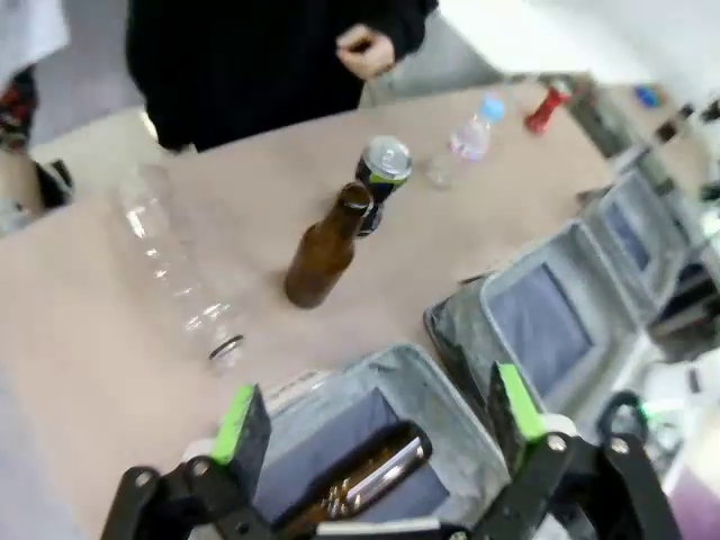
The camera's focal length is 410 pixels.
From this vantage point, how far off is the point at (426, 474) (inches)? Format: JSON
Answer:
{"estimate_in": 16.6}
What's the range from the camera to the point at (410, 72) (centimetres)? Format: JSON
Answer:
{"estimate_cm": 211.8}
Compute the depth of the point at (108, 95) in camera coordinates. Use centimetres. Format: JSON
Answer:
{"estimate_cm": 146.0}
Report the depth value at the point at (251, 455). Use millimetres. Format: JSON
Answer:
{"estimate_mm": 119}
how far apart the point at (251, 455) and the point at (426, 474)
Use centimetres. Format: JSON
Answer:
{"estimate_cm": 36.2}
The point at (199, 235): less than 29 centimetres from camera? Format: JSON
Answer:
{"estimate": false}
